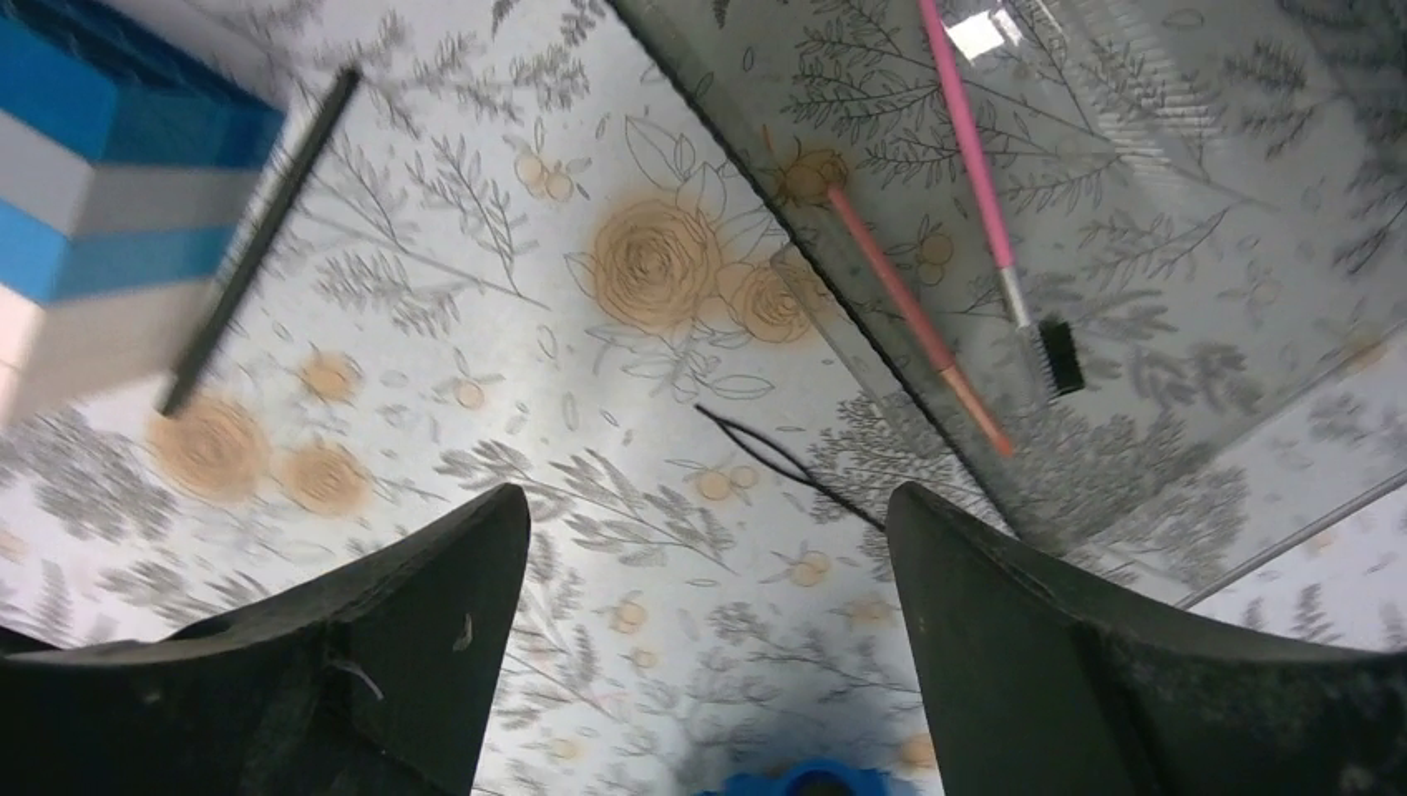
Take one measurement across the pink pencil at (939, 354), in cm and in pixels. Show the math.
True span ≈ 10.8 cm
Opposite edges: (829, 188), (1006, 455)
Span in pixels = sqrt((1006 - 829)^2 + (455 - 188)^2) = 320 px
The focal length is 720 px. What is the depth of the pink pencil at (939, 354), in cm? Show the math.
Depth = focal length * true span / span in pixels = 720 * 10.8 / 320 = 24.3 cm
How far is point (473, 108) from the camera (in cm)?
21.7
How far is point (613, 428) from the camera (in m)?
0.245
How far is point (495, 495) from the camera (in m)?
0.132
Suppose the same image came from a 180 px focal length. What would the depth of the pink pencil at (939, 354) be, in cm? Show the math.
Depth = focal length * true span / span in pixels = 180 * 10.8 / 320 = 6.1 cm
